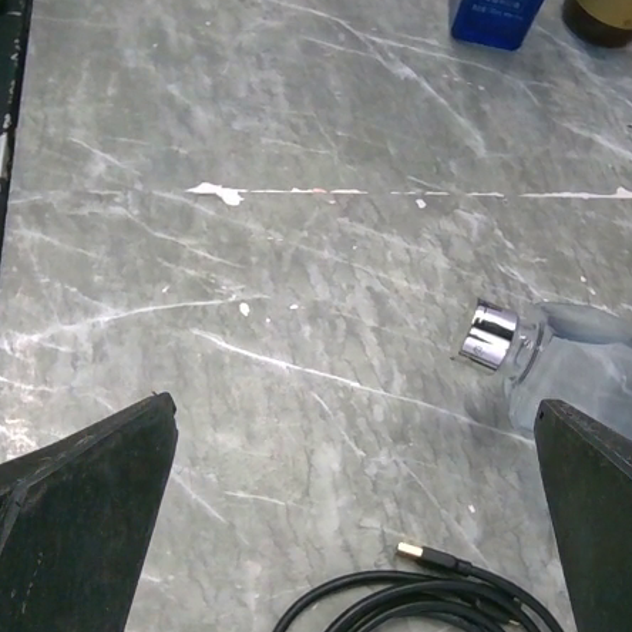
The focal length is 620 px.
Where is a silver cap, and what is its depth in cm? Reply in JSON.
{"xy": [491, 326], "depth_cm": 29.2}
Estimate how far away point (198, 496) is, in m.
0.315
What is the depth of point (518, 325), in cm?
29.6
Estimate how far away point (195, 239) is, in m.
0.374
